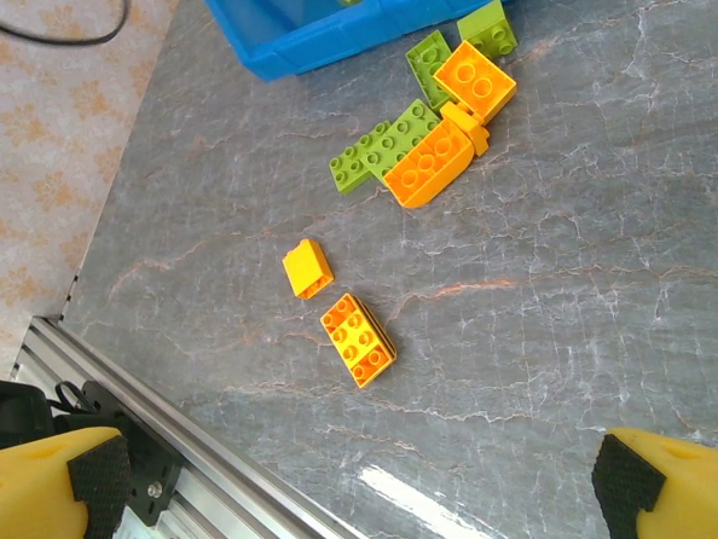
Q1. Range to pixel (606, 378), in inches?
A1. Around 10.3 in.

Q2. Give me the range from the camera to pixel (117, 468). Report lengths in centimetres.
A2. Pixel (117, 468) sits about 9.0 cm away.

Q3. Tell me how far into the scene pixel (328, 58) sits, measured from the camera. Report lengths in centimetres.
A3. The camera is 41.4 cm from pixel (328, 58).

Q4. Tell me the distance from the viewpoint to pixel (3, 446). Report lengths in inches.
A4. Approximately 14.3 in.

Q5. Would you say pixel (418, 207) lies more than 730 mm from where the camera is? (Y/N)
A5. N

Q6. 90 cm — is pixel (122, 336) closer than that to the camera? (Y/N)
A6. Y

